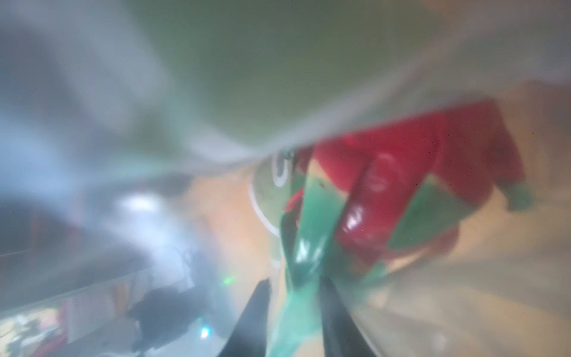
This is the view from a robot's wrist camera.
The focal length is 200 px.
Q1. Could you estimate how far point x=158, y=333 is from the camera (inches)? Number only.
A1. 12.6

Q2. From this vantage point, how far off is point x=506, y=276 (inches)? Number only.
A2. 6.9

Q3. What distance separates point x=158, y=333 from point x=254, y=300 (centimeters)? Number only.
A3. 36.4

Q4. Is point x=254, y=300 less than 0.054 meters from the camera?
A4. no

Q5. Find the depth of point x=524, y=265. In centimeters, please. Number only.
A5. 16.9

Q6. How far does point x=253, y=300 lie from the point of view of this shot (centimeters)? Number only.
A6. 8.0

